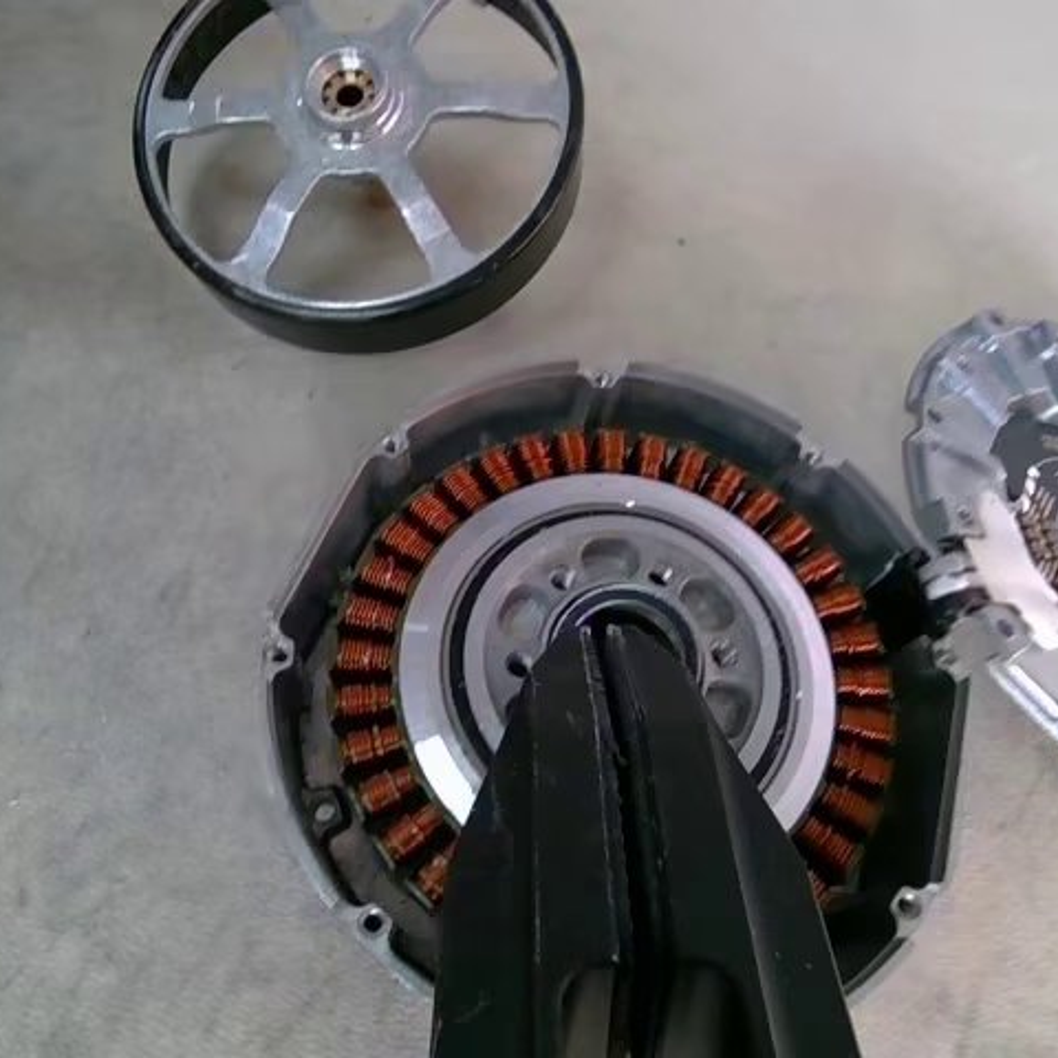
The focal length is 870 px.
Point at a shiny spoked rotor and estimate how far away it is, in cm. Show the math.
Pixel: (353, 100)
Edge pixels: (139, 175), (576, 175)
Size in the image = 576 - 139 = 437 px
True size ≈ 7.7 cm
Depth = focal length * true size / size in the image = 870 * 7.7 / 437 = 15.3 cm
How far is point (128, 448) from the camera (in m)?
0.148
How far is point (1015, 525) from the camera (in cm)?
12.6
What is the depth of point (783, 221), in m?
0.188
